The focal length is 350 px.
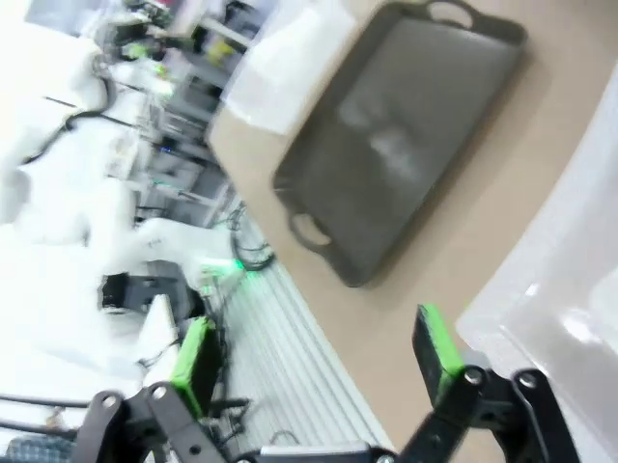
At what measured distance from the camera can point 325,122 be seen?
1.820ft

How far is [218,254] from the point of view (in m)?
0.96

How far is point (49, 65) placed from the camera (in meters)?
2.77

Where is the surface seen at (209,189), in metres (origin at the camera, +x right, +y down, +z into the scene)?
(-0.905, -0.440, 3.033)

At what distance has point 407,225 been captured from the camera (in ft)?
1.25

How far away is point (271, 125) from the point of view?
2.011ft

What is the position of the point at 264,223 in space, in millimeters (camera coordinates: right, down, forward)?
(-84, -28, 635)

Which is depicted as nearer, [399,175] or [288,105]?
[399,175]

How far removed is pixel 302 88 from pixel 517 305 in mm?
504

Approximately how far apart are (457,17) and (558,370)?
17.64 inches

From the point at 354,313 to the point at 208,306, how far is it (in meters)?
0.66

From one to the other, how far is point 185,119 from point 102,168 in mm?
776

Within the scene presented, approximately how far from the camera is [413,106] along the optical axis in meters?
0.43

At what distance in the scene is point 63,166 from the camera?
2178 millimetres

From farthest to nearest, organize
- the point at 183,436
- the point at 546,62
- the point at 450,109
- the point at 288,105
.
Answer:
1. the point at 288,105
2. the point at 450,109
3. the point at 546,62
4. the point at 183,436

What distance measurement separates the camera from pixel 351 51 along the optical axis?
51.1 cm

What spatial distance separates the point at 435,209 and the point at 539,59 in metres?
0.23

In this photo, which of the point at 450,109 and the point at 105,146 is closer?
the point at 450,109

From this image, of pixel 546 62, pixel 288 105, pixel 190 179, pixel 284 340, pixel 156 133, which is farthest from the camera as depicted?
pixel 190 179

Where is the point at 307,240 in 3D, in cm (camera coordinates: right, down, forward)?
(-0.3, 0.3, 49.0)

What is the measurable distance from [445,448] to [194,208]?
10.960 feet

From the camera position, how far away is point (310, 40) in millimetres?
545

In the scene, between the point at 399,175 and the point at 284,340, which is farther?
the point at 284,340
